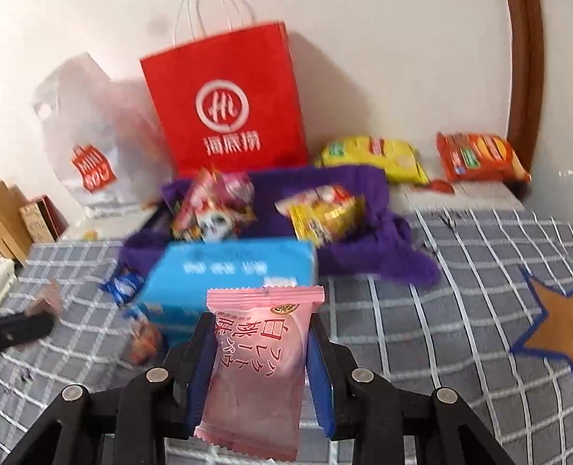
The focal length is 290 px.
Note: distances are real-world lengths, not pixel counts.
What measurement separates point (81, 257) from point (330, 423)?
0.469m

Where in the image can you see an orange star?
[567, 332]

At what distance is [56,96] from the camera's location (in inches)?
12.46

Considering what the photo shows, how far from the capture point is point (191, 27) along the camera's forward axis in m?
0.399

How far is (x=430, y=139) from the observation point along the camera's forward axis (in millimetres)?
509

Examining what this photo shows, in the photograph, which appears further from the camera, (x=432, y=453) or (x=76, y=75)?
(x=76, y=75)

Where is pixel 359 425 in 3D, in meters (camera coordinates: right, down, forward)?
(0.021, 0.051, 0.063)

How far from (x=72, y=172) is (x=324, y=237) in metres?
0.502

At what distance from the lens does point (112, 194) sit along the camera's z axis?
0.473m

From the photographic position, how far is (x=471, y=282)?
258 mm

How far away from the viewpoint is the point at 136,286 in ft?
1.002

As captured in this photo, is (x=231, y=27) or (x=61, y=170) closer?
(x=231, y=27)

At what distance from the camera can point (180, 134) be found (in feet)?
1.449

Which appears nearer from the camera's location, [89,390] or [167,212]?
[89,390]

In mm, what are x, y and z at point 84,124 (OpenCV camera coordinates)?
(-336, -192, 372)

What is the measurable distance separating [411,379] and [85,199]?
615 mm

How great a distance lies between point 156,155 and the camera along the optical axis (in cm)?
47.7

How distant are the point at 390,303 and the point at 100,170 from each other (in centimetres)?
51.2
